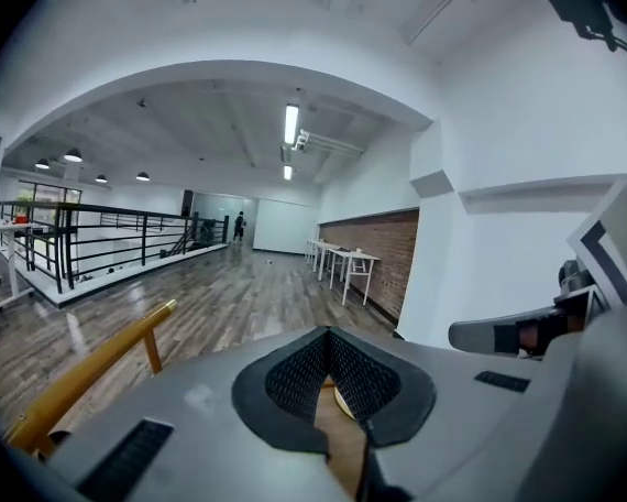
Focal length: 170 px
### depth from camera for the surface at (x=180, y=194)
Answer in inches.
187.5 inches, roughly.

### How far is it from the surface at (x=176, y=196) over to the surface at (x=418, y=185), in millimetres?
About 6837 millimetres apart.

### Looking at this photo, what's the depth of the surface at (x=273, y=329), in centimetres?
That's 154.8 centimetres.

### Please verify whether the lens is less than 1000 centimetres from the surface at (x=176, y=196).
Yes.

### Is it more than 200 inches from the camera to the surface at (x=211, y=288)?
No.

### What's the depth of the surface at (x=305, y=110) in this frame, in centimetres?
241.4 centimetres from the camera.

